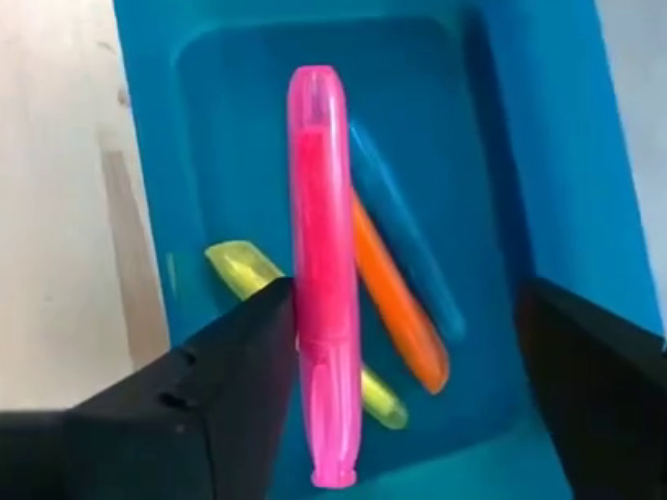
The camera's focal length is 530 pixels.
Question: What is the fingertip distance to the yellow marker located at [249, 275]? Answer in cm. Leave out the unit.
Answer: 7.7

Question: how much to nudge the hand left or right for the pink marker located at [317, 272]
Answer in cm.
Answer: left: 1.9

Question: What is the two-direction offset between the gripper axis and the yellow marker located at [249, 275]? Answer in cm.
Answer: left: 4.7, down: 2.5

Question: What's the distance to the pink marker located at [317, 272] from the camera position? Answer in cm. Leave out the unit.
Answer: 10.5

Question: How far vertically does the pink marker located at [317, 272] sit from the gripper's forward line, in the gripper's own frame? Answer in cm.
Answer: up: 0.7

